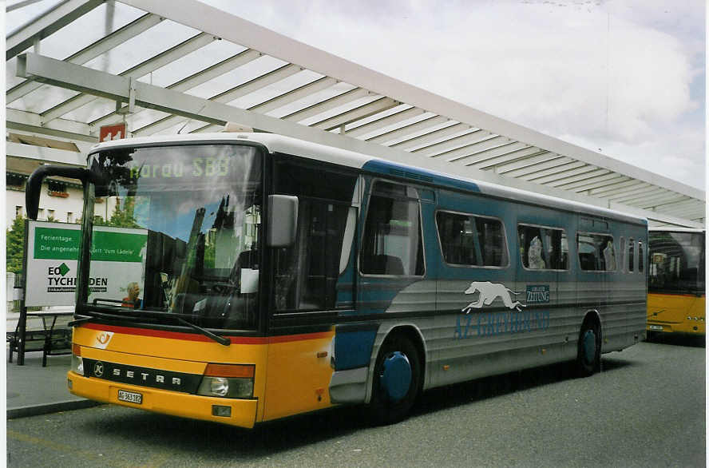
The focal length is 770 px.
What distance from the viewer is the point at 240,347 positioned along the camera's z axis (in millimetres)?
6242

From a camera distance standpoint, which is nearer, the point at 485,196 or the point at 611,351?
the point at 485,196

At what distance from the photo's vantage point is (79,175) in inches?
273

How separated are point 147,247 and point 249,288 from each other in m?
0.99

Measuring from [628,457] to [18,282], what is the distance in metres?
9.24

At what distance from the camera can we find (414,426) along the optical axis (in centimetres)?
800

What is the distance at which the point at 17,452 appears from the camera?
20.8 feet

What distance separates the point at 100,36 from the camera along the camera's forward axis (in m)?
11.1

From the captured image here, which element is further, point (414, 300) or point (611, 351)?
point (611, 351)

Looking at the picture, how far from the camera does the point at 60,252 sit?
11.2 meters

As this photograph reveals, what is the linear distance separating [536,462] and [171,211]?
149 inches

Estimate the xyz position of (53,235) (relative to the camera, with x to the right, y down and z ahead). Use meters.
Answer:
(-4.33, 0.03, 11.12)

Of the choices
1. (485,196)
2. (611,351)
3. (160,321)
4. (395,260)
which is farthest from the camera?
(611,351)

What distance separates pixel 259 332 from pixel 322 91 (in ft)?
27.5

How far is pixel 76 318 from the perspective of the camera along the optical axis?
6.97 metres

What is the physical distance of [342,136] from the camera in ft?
48.2

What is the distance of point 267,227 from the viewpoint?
251 inches

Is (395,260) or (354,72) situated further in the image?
(354,72)

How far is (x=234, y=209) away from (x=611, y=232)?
880cm

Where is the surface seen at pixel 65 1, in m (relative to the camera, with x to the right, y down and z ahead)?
(-3.80, -3.04, 10.16)

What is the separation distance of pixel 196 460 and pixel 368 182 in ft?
10.2

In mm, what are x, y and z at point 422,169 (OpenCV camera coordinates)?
(769, -724, 8719)

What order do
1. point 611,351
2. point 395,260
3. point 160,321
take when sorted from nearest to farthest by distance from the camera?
point 160,321
point 395,260
point 611,351
